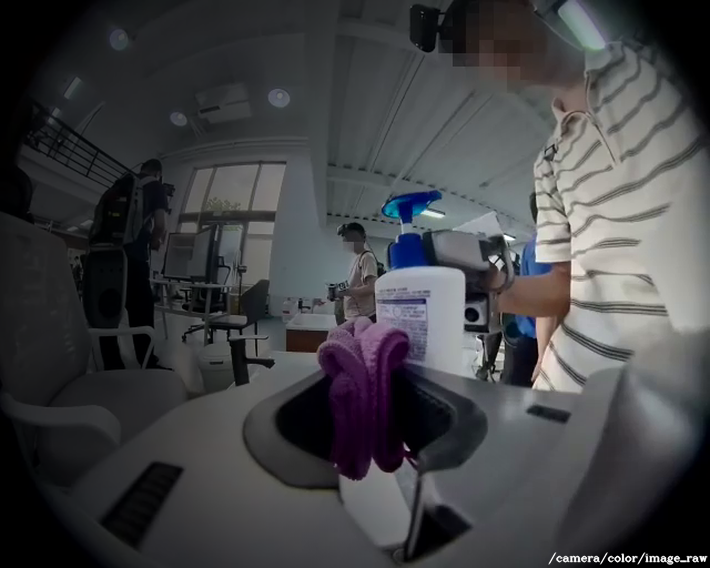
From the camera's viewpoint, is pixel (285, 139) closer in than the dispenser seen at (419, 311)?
No

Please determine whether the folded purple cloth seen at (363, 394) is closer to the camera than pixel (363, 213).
Yes

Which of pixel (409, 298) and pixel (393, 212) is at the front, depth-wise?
pixel (409, 298)

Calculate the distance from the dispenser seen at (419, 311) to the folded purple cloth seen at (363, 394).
approx 5.5 centimeters

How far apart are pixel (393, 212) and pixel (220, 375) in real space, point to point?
I'd say 93.3 centimeters.

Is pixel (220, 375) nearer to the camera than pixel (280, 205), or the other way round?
Should be pixel (220, 375).

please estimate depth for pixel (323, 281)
Depth: 413.8 centimeters.

